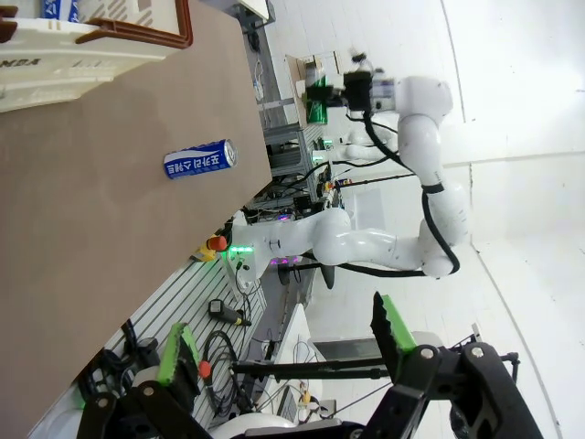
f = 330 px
Not the pixel distance, the real one: how far is the spot at (464, 26) from the spot at (482, 116)? Roughly is fine. Tell me briefly.
Answer:
Straight line: 113 cm.
Say which is nearer to the lens: the spot at (141, 192) or the spot at (429, 156). Tell me briefly.
Answer:
The spot at (141, 192), I think.
depth of the spot at (493, 270)
Roughly is fine. Tell me briefly.
Answer:
That's 340 cm.
